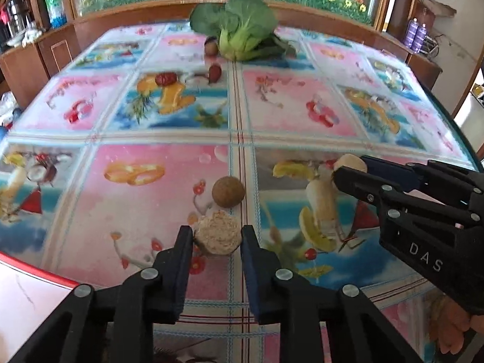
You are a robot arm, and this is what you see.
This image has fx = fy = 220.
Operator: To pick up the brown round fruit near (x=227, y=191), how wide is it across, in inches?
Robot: about 0.9 inches
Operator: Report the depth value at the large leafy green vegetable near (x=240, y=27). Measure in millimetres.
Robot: about 260 millimetres
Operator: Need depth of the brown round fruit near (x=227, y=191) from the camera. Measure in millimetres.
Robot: about 147 millimetres
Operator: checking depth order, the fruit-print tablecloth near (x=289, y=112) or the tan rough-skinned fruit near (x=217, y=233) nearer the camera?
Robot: the tan rough-skinned fruit
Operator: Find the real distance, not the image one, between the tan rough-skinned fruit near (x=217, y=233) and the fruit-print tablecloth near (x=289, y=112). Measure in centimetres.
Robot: about 17.2 centimetres
